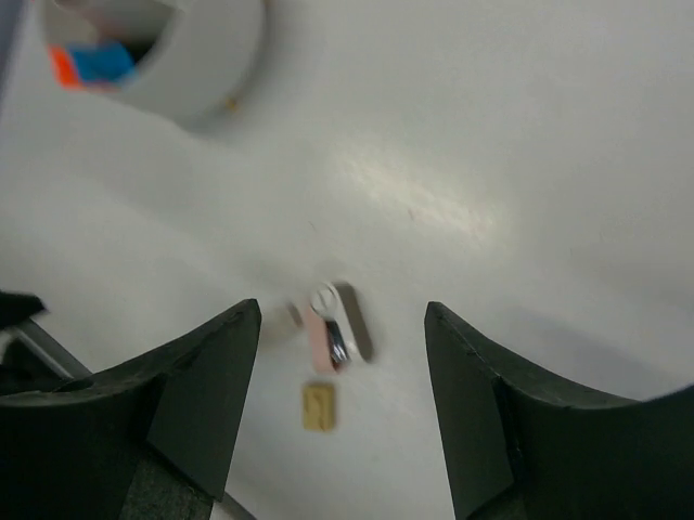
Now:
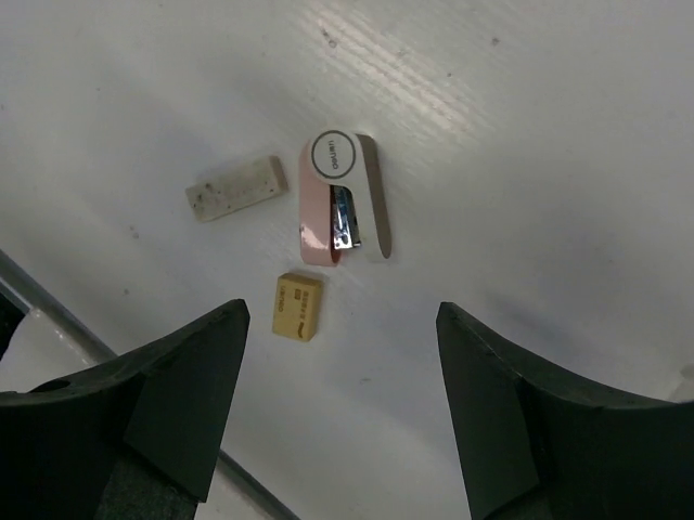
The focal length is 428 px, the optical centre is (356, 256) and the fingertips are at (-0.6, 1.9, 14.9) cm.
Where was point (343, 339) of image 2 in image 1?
[354, 428]
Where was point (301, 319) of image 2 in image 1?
[321, 415]
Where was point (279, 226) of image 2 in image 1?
[299, 353]
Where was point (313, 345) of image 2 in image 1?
[333, 434]
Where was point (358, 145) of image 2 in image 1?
[335, 292]
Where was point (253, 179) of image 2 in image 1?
[279, 323]
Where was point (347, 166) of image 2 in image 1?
[331, 305]
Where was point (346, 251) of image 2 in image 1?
[344, 363]
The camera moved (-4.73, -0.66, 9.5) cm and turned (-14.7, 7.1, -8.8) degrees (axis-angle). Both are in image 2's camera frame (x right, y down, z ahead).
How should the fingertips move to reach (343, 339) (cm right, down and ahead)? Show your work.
Match in image 1: (354, 428)
Lens distortion: small
Without the rotation = (354, 428) rotated by (14.7, -7.1, 8.8) degrees = (286, 305)
Shift in x = 286 - 343 = -57 px
Pixels from centre = 286 - 356 = -70 px
Depth = (focal length × move right - pixels from centre × move ahead) / shift = (428 × (-4.73) - (-70) × 9.5) / (-57) = (-2024.44 - (-665)) / (-57) = -1359.44 / (-57) = 23.8 cm
Right of the camera = (x - centre x) × depth / focal length = (343 - 356) × 23.8 / 428 = -0.7 cm
Down from the camera = (y - centre y) × depth / focal length = (339 - 256) × 23.8 / 428 = 4.6 cm
From the fingertips = (right, down, depth) - fingertips = (-0.7, 4.6, 23.8) - (-0.6, 1.9, 14.9) = (-0.1, 2.7, 8.9) cm
If I closed now, would that point be between the fingertips? no
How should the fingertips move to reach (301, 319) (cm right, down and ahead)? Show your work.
Match in image 1: (321, 415)
Lens distortion: small
Without the rotation = (321, 415) rotated by (14.7, -7.1, 8.8) degrees = (255, 290)
Shift in x = 255 - 301 = -46 px
Pixels from centre = 255 - 356 = -101 px
Depth = (focal length × move right - pixels from centre × move ahead) / shift = (428 × (-4.73) - (-101) × 9.5) / (-46) = (-2024.44 - (-959.5)) / (-46) = -1064.94 / (-46) = 23.2 cm
Right of the camera = (x - centre x) × depth / focal length = (301 - 356) × 23.2 / 428 = -3.0 cm
Down from the camera = (y - centre y) × depth / focal length = (319 - 256) × 23.2 / 428 = 3.4 cm
From the fingertips = (right, down, depth) - fingertips = (-3.0, 3.4, 23.2) - (-0.6, 1.9, 14.9) = (-2.4, 1.5, 8.3) cm
If I closed now, would that point be between the fingertips? no
